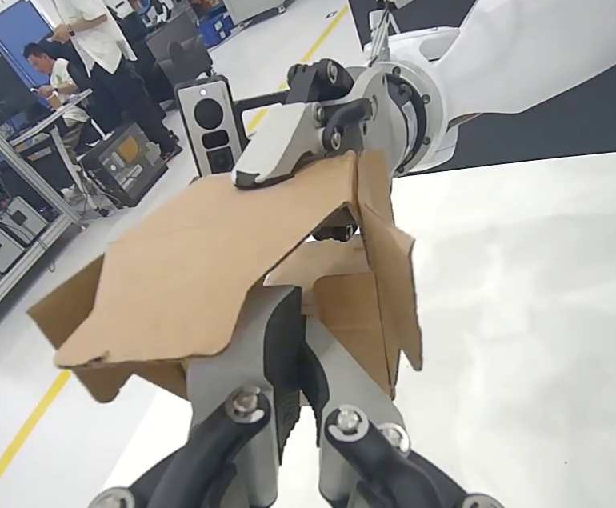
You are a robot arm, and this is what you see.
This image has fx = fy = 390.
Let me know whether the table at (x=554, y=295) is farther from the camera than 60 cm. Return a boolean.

False

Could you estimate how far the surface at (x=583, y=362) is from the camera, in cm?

That's 33.5 cm.

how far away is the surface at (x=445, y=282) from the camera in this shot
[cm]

It's roughly 46.5 cm from the lens.

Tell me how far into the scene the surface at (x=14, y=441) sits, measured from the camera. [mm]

I'd say 1560 mm.

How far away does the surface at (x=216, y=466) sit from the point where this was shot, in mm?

The surface at (x=216, y=466) sits about 69 mm away.

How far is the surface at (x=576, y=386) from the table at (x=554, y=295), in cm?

10.5 cm

